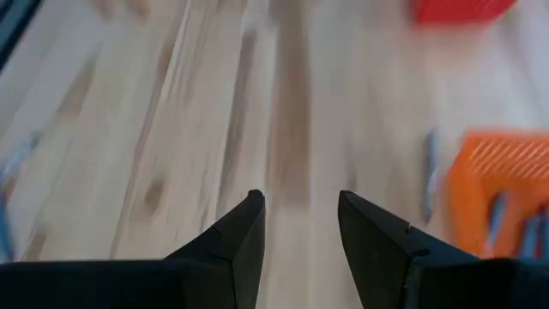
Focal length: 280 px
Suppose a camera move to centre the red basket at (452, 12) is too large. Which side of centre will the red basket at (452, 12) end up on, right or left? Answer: left
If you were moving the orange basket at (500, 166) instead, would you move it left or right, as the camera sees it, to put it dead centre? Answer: left
